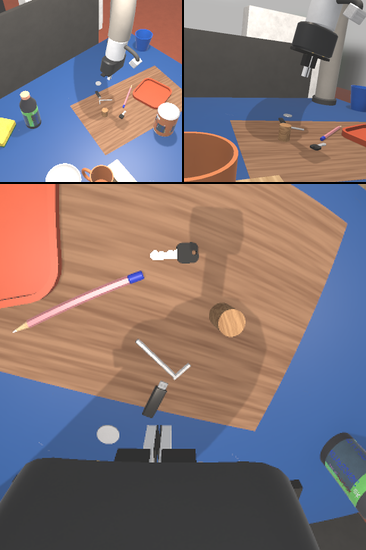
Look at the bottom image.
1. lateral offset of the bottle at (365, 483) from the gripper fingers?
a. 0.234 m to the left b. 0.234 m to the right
b
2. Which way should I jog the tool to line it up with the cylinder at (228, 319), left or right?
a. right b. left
a
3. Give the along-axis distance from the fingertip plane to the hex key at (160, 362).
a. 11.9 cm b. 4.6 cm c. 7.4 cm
a
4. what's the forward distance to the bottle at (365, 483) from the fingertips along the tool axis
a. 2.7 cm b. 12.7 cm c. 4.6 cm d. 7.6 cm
d
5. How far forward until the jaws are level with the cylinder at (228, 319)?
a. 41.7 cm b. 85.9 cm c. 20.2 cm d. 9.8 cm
d
